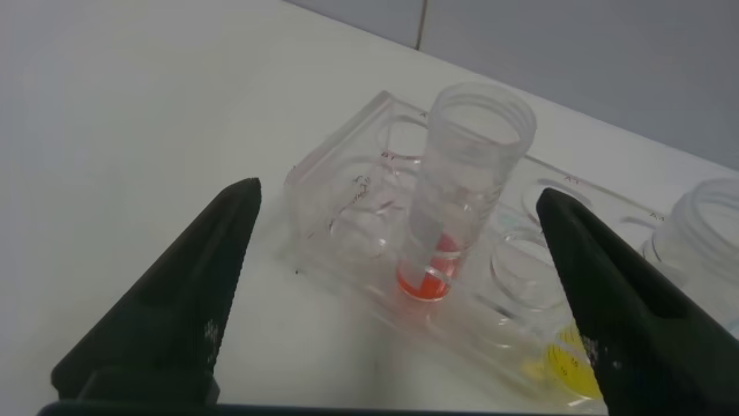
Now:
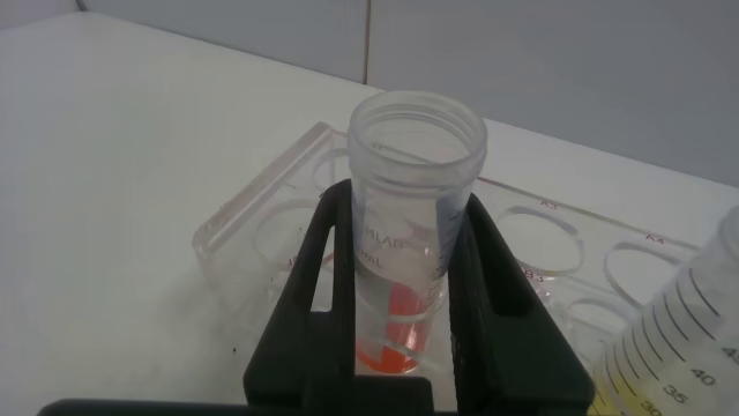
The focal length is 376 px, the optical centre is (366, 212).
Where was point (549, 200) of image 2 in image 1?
[573, 179]
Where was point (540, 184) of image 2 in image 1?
[568, 163]
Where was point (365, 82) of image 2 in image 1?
[417, 48]
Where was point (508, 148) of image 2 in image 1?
[542, 126]
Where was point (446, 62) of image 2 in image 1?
[493, 38]
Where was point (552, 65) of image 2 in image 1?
[596, 49]
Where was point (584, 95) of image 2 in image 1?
[624, 81]
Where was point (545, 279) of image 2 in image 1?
hidden
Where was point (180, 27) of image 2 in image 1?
out of view
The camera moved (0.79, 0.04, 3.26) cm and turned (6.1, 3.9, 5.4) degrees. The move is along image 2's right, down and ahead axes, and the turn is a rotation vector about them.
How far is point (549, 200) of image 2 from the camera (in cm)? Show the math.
Match in image 1: (573, 179)
Lens distortion: small
With the camera's turn undone = (573, 179) rotated by (-6.1, -3.9, -5.4) degrees = (538, 202)
Shift in x = 538 − 549 = -11 px
Pixels from centre = 538 − 366 = 172 px
Depth = (focal length × move right − pixels from centre × move ahead) ÷ shift = (376 × 0.79 − 172 × 3.26) ÷ (-11) = (297.04 − 560.72) ÷ (-11) = -263.68 ÷ (-11) = 24.0 cm
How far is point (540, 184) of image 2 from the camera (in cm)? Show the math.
Match in image 1: (568, 163)
Lens distortion: small
With the camera's turn undone = (568, 163) rotated by (-6.1, -3.9, -5.4) degrees = (531, 187)
Shift in x = 531 − 540 = -9 px, too small to triangulate
Estimated depth ≈ 26.2 cm
